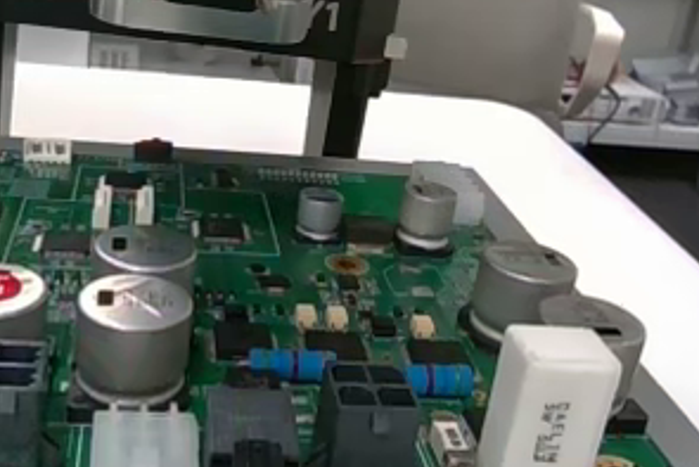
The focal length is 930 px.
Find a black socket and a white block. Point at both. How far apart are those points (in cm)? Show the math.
Black socket: at (254, 423), depth ~ 13.0 cm
White block: at (543, 408), depth ~ 12.9 cm
Gap across the image ~ 4.0 cm
Depth gap = 13.0 - 12.9 = 0.1 cm
Straight-line distance = sqrt(gap across the image**2 + depth gap**2) = sqrt(4.0**2 + 0.1**2) = 4.0 cm
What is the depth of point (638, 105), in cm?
284.7
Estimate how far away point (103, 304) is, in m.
0.150
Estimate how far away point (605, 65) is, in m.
1.606
